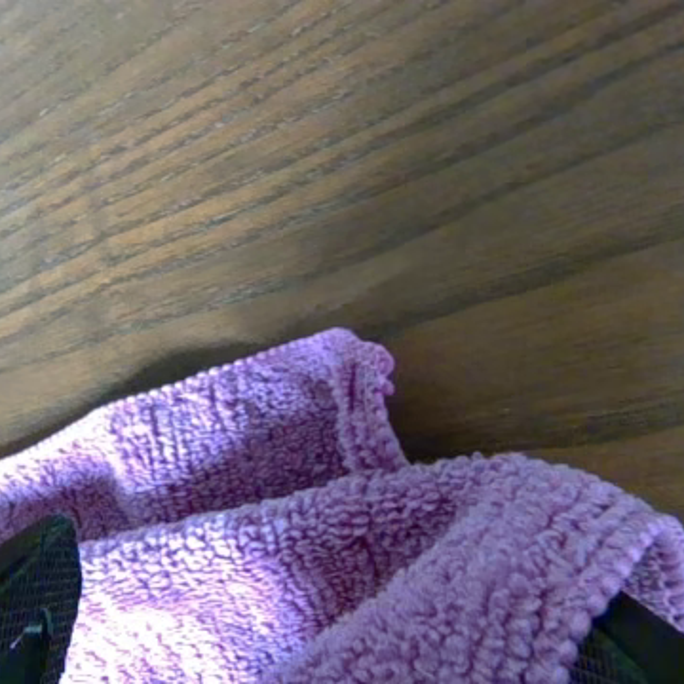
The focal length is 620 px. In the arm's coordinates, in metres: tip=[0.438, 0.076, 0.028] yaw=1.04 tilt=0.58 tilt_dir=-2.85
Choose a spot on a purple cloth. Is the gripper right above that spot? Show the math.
Purple cloth: pixel (297, 559)
Going straight down, the gripper lands at: (331, 519)
Error right in the image ~ -0.007 m
Error up in the image ~ -0.009 m
Image right, in the arm's axes = (cos(yaw), sin(yaw)) = (cos(1.04), sin(1.04)) = (0.506, 0.862)
Image up, in the arm's axes = (-sin(yaw), cos(yaw)) = (-0.862, 0.506)
Move = error right * image right + error up * image up = -0.007 * (0.506, 0.862) + (-0.009) * (-0.862, 0.506) = (0.004, -0.011) m
Target = tip + move = (0.438, 0.076) + (0.004, -0.011) = (0.442, 0.065) m
Distance to move = sqrt(0.004**2 + (-0.011)**2) = 0.012 m
Lined up (within 0.02 m)? 0.012 < 0.02, so yes
